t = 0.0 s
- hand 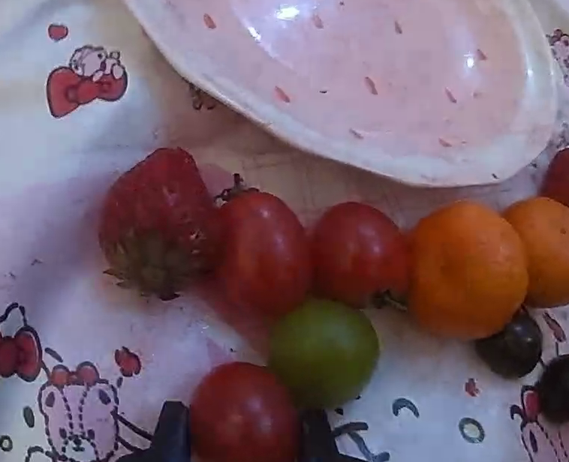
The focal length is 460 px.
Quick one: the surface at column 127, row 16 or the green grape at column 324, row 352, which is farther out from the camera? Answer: the surface at column 127, row 16
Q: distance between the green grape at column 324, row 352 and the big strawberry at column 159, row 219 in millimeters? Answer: 55 mm
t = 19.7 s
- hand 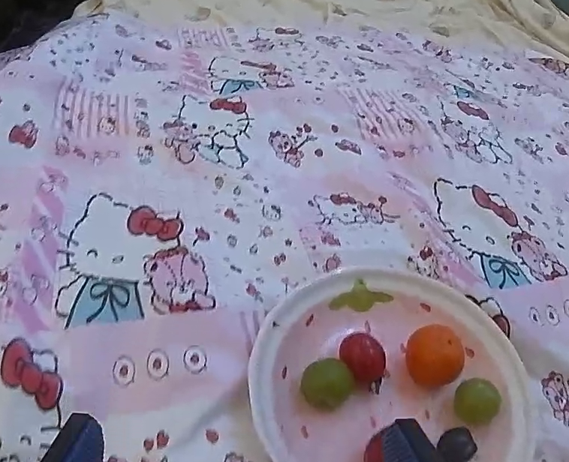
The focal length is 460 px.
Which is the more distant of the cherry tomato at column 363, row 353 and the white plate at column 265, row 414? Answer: the cherry tomato
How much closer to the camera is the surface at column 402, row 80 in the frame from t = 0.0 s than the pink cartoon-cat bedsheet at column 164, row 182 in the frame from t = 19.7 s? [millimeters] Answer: 202 mm
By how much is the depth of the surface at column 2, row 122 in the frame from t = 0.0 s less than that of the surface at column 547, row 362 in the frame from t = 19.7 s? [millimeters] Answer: 183 mm
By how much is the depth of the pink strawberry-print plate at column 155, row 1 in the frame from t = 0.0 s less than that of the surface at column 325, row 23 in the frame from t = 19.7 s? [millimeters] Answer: 678 mm
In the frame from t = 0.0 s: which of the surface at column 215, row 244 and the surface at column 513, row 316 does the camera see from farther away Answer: the surface at column 513, row 316
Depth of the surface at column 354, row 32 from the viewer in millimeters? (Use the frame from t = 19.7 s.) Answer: 800 mm
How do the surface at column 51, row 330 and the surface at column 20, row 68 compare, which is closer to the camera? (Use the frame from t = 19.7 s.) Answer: the surface at column 51, row 330
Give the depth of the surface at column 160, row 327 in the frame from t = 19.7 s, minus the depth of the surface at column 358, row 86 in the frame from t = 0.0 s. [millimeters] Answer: 100 mm
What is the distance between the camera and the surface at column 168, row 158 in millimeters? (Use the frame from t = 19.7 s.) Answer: 413 mm
